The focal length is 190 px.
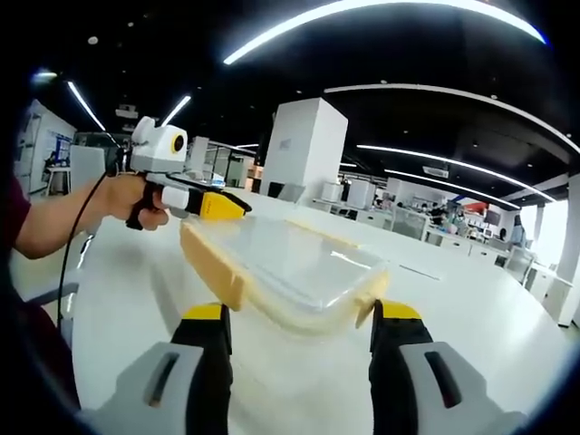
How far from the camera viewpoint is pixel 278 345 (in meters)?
0.14

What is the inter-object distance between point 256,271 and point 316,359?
9.9 centimetres

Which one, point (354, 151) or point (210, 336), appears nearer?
point (210, 336)

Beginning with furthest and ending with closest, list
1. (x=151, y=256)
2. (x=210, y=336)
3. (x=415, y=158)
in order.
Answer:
(x=415, y=158) > (x=151, y=256) > (x=210, y=336)

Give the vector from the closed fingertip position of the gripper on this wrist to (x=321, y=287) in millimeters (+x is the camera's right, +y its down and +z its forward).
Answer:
(0, -19, -29)

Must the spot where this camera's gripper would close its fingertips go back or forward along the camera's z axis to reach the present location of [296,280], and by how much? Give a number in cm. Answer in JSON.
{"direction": "back", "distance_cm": 2.6}

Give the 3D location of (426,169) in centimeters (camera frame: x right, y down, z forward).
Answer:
(388.7, -158.0, 485.5)

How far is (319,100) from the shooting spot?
9.304 ft

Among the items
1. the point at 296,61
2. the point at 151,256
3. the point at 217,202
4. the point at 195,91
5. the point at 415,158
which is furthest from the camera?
the point at 415,158

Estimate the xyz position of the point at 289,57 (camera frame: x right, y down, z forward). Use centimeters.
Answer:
(-15.7, -233.2, 198.9)

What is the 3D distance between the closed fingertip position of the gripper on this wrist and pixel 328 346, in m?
0.06

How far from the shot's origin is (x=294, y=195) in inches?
75.30

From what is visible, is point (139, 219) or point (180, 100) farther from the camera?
point (180, 100)

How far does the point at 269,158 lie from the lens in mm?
3474

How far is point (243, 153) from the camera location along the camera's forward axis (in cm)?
518.3

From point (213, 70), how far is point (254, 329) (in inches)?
147.28

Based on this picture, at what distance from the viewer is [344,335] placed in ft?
0.54

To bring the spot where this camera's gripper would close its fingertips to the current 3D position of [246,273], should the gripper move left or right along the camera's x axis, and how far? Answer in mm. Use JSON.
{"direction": "left", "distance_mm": 41}

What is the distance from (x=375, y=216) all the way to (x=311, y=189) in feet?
4.12

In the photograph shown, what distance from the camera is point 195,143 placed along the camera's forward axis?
5.55 meters

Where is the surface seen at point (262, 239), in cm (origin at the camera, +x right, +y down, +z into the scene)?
(-3.1, 1.5, 15.5)

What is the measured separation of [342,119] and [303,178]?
161.0cm

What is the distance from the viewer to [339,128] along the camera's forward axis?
340.3cm

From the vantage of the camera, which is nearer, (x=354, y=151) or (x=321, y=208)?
(x=321, y=208)

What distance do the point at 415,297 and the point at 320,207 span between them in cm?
291.6

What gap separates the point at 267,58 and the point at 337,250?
3.11 metres

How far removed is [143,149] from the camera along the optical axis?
0.533 feet
